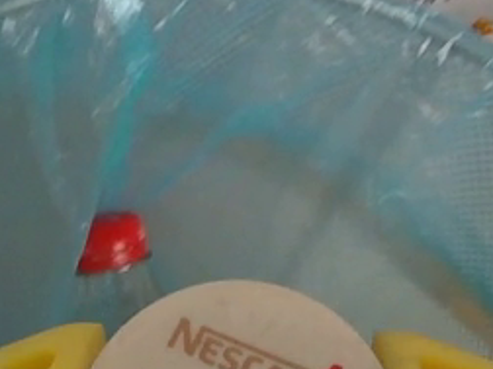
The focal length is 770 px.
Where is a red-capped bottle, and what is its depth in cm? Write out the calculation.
Pixel: (118, 286)
Edges: (79, 274), (151, 274)
Span in pixels = 151 − 79 = 72 px
Physical span ≈ 2.8 cm
Depth = focal length × physical span ÷ span in pixels = 770 × 2.8 ÷ 72 = 29.9 cm
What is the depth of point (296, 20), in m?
0.251
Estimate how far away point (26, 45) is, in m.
0.212
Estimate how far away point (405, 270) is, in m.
0.288
